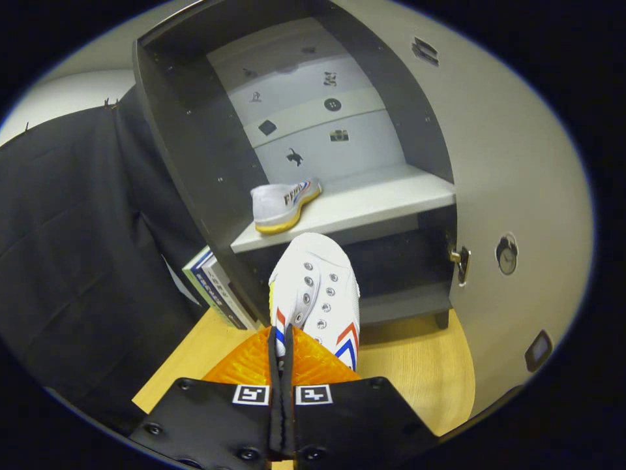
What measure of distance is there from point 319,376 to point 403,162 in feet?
1.573

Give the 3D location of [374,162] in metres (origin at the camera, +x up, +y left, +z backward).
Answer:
(0.182, -0.140, -0.437)

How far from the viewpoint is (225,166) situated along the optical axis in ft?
1.055

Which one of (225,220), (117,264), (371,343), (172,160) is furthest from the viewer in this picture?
(117,264)

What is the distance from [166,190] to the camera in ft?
2.475

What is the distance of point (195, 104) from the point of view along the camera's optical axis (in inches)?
10.46

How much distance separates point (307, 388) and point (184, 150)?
12.57 inches

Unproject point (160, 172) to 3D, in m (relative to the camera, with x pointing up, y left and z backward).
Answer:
(0.334, 0.662, -0.731)

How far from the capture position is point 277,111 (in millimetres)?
402

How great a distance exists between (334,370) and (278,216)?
202 millimetres

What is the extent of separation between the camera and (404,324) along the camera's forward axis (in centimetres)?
42.1

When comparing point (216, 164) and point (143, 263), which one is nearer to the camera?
point (216, 164)

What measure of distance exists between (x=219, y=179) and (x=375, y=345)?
0.481 m

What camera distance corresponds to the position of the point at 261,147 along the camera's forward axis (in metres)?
0.446

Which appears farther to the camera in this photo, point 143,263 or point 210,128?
point 143,263

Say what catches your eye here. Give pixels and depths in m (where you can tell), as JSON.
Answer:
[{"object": "grey cabinet door", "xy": [514, 170]}, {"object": "yellow sole", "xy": [279, 227], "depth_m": 0.255}, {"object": "dark grey shoe cabinet", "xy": [201, 150], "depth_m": 0.269}, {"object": "pale grey shelf", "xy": [377, 202]}, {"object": "round metal knob", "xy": [506, 255]}, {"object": "light wooden table", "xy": [416, 372], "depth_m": 0.294}]

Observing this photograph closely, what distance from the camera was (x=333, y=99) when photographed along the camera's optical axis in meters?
0.377

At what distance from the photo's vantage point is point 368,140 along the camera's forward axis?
41.4cm
